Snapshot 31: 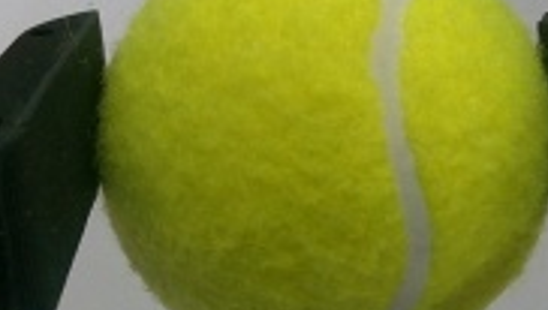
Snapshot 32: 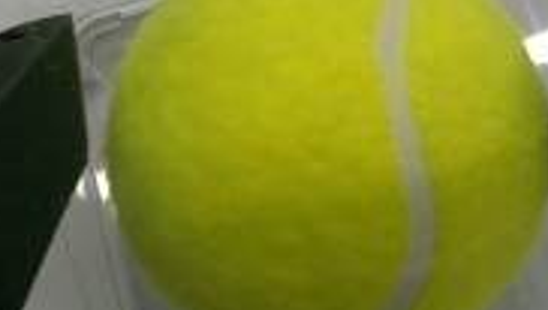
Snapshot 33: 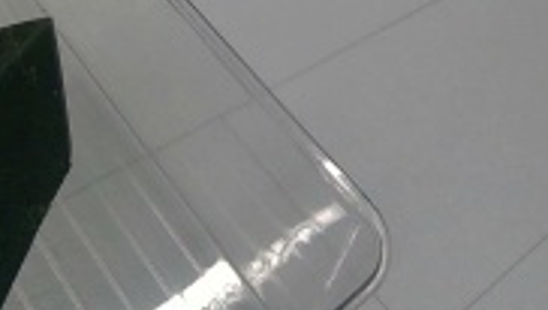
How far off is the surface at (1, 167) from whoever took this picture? Estimated at 8.3 centimeters.
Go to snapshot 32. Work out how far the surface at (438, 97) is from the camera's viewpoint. 8.2 centimeters, roughly.
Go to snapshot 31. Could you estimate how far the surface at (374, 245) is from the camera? The depth is 8.3 centimeters.
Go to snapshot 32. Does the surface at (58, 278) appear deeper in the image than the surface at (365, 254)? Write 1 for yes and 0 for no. 1
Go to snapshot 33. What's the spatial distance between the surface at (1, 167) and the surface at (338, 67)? Around 15.8 centimeters.
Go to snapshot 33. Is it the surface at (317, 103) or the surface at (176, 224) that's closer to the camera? The surface at (176, 224), by the look of it.
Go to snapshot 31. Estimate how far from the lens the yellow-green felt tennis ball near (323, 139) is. It's about 8.1 centimeters away.
